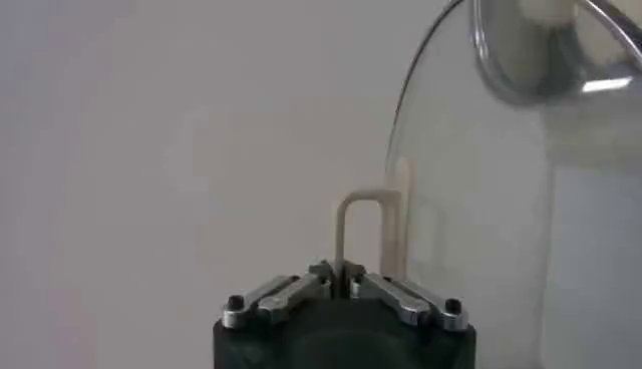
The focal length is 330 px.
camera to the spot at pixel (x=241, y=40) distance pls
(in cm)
55.7 cm
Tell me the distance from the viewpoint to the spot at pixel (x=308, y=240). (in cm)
59.2 cm
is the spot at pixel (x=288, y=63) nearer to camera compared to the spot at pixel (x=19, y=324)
Yep
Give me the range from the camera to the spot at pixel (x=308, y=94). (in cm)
56.2 cm
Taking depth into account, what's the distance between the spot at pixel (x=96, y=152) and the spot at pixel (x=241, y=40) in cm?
34.1 cm
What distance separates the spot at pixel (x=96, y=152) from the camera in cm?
61.2 cm
